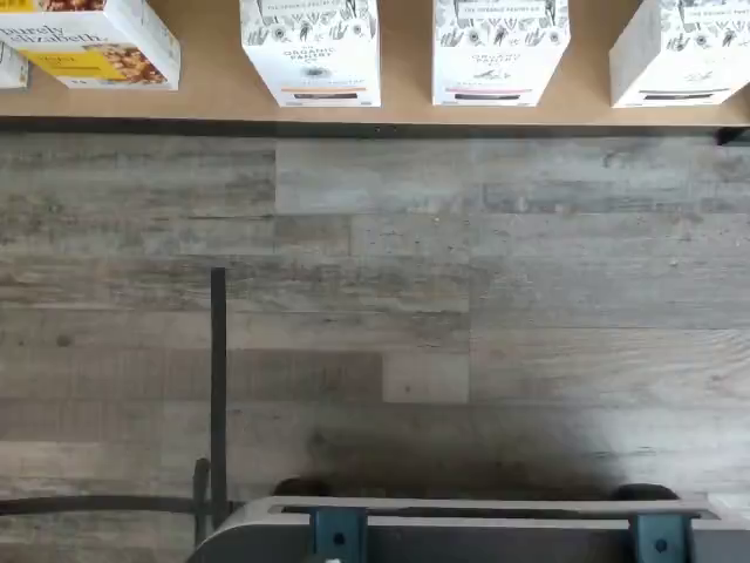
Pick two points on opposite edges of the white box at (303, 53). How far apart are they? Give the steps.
Real span ≈ 12.5 cm
Endpoints: (246, 53), (379, 53)
Apparent span = 379 - 246 = 133 px
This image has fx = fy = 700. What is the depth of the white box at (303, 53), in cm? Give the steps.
Distance from the camera = focal length · real span / apparent span = 700 · 12.5 / 133 = 65.8 cm
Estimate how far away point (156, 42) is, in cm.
75.7
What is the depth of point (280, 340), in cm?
88.6
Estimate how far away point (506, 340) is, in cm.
86.8
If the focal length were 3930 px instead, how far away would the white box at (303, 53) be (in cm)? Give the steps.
Distance from the camera = focal length · real span / apparent span = 3930 · 12.5 / 133 = 369.4 cm
